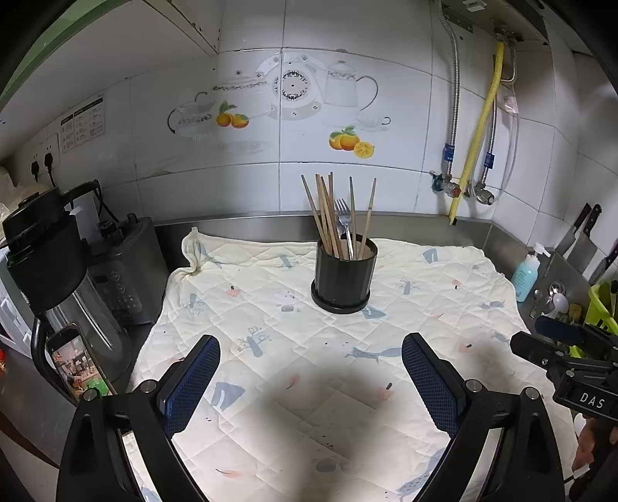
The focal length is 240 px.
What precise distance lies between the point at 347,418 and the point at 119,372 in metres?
0.356

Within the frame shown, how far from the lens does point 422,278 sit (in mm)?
502

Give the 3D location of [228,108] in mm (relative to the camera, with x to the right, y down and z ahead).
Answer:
(-155, -307, 362)

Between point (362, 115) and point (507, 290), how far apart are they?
52.3 cm

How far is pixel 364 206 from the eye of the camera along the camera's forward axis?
0.526 m

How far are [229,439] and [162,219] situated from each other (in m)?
0.467

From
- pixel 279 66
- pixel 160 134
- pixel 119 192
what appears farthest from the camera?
pixel 119 192

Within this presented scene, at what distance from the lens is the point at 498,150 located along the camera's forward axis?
0.452 meters

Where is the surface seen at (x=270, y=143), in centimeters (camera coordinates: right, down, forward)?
(-7.6, -24.6, 41.8)

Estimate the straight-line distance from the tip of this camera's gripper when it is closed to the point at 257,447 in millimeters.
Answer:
206

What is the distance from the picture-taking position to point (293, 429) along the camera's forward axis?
0.242m

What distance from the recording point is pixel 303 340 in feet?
1.193

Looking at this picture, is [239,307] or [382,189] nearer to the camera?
[239,307]

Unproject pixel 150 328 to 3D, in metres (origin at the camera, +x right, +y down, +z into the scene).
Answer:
(-0.291, 0.109, 0.354)

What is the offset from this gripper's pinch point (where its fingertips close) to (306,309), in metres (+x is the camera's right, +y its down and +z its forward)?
(-0.005, 0.038, 0.288)

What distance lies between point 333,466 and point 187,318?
13.06 inches

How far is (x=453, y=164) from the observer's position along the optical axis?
479mm

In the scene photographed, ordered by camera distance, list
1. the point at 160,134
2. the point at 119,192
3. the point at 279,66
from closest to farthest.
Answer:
1. the point at 279,66
2. the point at 160,134
3. the point at 119,192

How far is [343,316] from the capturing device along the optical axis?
41.1cm

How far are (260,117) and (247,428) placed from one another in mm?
509

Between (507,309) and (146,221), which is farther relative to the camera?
(507,309)

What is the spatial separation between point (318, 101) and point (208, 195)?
11.73 inches

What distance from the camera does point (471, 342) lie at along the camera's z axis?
34.8 centimetres

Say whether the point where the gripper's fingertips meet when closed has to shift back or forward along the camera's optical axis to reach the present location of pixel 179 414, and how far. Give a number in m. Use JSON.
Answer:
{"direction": "back", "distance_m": 0.068}

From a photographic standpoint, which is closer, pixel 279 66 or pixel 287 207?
pixel 279 66

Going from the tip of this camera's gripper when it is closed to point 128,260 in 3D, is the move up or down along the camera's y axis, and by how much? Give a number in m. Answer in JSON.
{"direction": "up", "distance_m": 0.048}

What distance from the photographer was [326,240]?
41.8 centimetres
